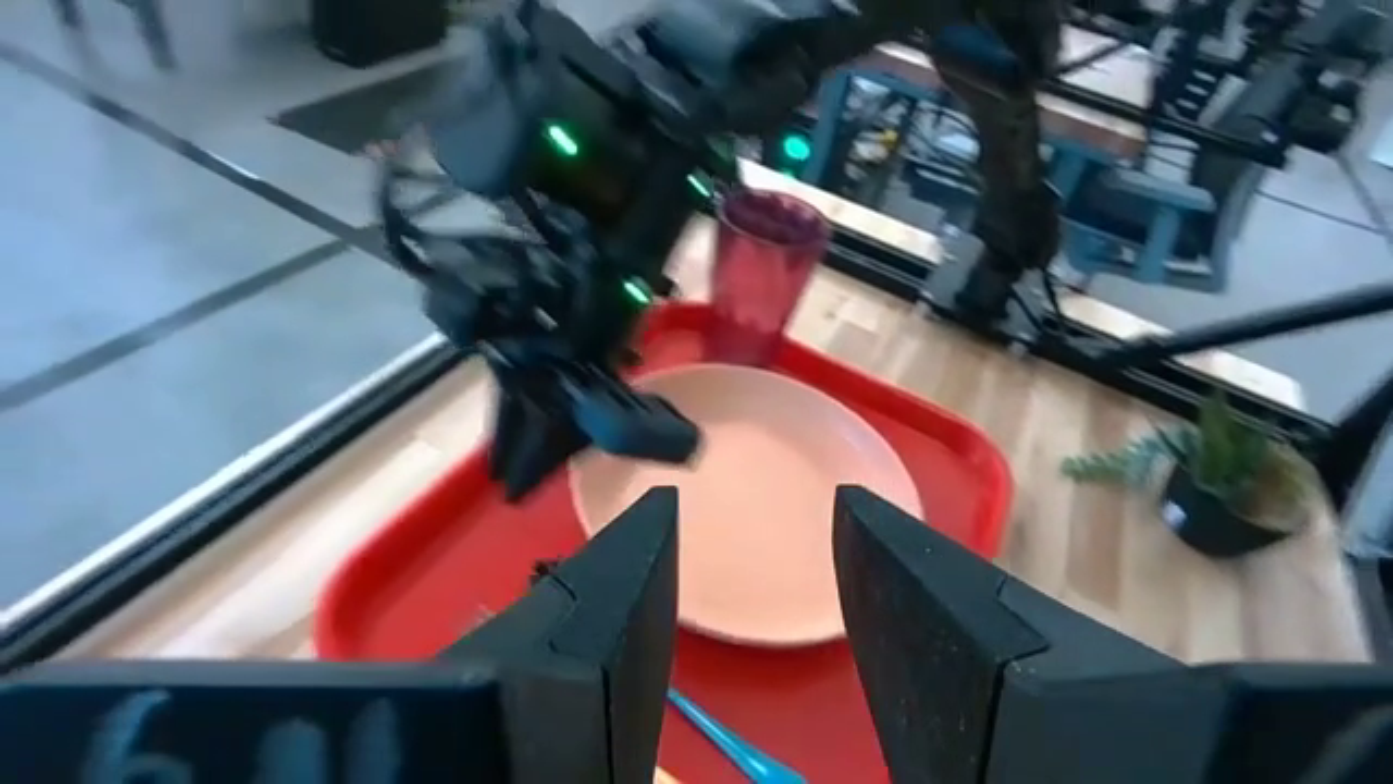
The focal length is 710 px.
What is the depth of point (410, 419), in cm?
53.4
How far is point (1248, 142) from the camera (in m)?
1.485
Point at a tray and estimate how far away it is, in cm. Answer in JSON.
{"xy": [438, 573], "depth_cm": 44.3}
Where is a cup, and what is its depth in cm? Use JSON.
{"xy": [771, 247], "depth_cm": 51.1}
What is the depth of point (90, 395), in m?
1.515
